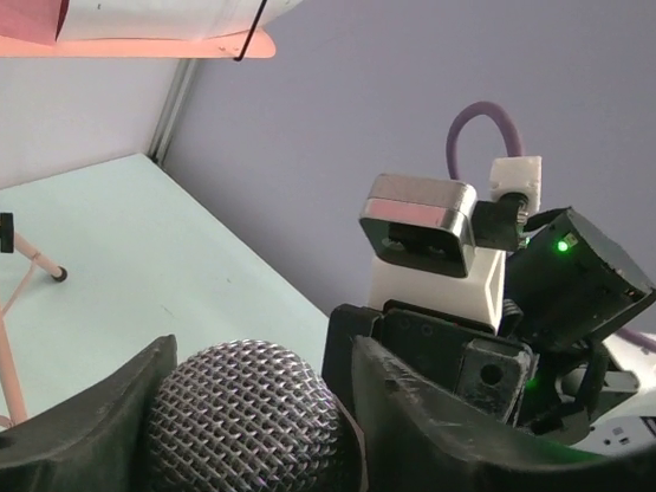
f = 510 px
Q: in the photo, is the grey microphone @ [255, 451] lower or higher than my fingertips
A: lower
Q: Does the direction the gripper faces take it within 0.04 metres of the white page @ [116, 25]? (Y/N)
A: N
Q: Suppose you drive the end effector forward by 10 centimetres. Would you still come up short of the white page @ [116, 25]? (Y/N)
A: Y
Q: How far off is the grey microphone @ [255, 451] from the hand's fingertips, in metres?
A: roughly 0.048 metres
